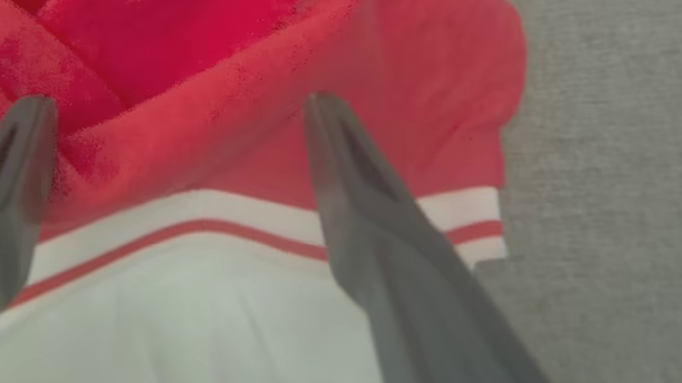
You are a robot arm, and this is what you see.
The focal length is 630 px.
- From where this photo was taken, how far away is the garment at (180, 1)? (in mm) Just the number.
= 121
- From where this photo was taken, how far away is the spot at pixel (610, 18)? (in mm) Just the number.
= 187
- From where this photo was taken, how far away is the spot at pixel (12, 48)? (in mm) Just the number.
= 104
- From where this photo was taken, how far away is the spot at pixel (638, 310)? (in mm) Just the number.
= 168
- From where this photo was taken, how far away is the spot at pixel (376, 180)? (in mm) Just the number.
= 89
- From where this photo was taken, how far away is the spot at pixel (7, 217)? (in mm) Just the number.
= 74
